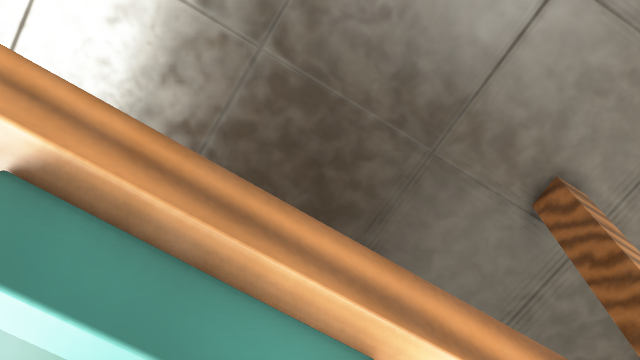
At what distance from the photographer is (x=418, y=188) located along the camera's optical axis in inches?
42.17

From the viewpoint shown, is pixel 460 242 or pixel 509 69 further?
pixel 460 242

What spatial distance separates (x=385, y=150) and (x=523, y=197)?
0.27m

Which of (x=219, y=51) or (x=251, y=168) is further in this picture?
(x=251, y=168)

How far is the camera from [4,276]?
191mm

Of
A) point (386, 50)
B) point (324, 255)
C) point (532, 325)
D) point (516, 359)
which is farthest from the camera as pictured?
point (532, 325)

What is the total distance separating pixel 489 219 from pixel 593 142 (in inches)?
8.84

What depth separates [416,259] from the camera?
1132 mm

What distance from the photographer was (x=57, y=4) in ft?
3.11

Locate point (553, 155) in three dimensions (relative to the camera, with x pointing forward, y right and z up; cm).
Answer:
(104.2, 41.4, 4.3)

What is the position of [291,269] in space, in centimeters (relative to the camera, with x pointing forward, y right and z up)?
(25.4, -1.2, -3.9)

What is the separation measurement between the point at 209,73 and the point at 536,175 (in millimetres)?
604

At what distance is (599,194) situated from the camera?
1.07 m

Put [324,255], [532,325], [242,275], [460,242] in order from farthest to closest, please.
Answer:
[532,325] → [460,242] → [324,255] → [242,275]

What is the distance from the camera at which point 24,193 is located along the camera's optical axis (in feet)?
0.75

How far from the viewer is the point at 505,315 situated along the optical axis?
118.2 centimetres

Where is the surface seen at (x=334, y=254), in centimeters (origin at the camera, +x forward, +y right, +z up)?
(28.8, 0.7, -3.6)

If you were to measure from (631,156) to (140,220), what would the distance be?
3.328 ft

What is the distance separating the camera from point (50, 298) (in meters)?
0.19

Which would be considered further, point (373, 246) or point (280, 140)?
point (373, 246)

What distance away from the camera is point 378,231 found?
1.11 meters

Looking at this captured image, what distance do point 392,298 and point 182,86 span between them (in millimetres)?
795

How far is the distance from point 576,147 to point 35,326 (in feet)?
3.31
